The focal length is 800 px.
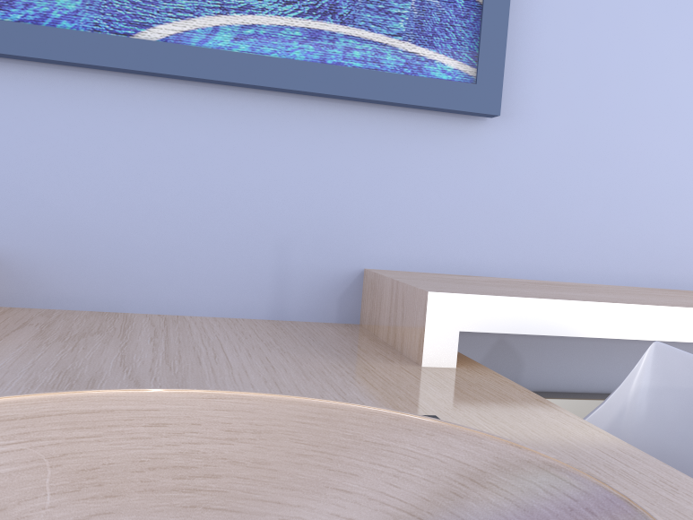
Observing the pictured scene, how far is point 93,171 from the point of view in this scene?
1602 millimetres

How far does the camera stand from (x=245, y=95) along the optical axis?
165cm

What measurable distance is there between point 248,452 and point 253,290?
110 cm

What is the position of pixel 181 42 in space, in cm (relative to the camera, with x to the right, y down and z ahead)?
(-32, -42, 155)

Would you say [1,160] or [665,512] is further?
[1,160]

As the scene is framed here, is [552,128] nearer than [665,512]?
No

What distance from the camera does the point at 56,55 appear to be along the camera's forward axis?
4.94 feet

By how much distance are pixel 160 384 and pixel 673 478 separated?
24.2 inches

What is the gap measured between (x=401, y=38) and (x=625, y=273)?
0.77m

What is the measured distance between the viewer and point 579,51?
1793 millimetres

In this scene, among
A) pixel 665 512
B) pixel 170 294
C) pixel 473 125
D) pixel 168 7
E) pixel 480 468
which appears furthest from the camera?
pixel 473 125

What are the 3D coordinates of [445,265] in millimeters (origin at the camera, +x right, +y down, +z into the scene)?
(220, 13, 1762)

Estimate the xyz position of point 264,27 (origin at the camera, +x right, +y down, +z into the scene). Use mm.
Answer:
(-163, -461, 1579)

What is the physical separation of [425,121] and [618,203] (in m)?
0.51

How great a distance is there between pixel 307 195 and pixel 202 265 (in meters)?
0.26

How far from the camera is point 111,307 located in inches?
64.0

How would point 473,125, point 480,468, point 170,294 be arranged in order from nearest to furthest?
point 480,468, point 170,294, point 473,125

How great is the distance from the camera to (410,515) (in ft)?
1.70

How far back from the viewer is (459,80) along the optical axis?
5.47 feet

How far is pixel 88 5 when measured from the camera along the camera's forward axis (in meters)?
1.51

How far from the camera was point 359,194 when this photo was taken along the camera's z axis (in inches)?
67.4

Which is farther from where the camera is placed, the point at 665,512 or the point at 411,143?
the point at 411,143

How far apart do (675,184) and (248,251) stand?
40.4 inches
